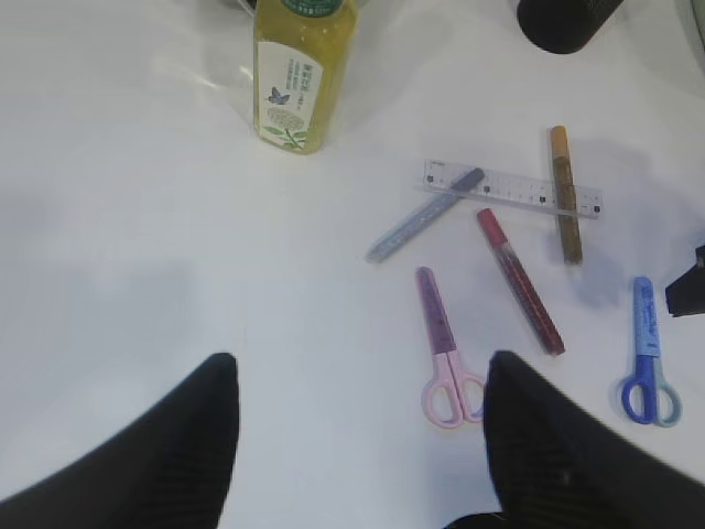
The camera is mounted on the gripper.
Operator: Compute the norm of the vector from the spot at [423, 501] to the spot at [455, 348].
(1) 41.6 centimetres (2) 11.0 centimetres (3) 5.7 centimetres (4) 21.4 centimetres
Robot: (2)
Operator: closer to camera: the spot at [236, 436] or the spot at [455, 348]?
(1) the spot at [455, 348] (2) the spot at [236, 436]
Robot: (2)
Operator: i need the depth for the spot at [423, 501]
(1) 38.1 centimetres (2) 54.6 centimetres
Robot: (1)
Operator: the depth at the spot at [188, 68]?
(1) 23.1 centimetres (2) 11.6 centimetres (3) 45.8 centimetres (4) 5.9 centimetres
Robot: (3)
Operator: Estimate how far from the lens the spot at [419, 460] is.
(1) 39.0 centimetres (2) 158.2 centimetres (3) 19.3 centimetres (4) 78.5 centimetres
Robot: (1)
Operator: Is the spot at [426, 495] in excess of 30 centimetres from the lens?
(1) No (2) Yes
Robot: (2)
